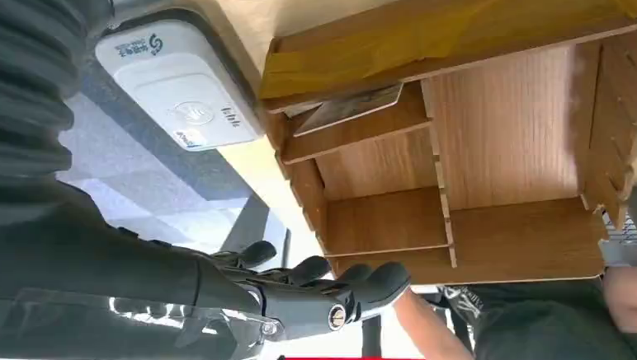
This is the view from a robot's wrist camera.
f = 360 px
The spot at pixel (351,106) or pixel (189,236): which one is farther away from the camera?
pixel (189,236)

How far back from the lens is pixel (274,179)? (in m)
0.434 m

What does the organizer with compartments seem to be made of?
It seems to be made of wood.

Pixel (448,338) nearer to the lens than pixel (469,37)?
no

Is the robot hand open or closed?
It looks open.

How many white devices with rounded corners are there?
There is one white device with rounded corners.

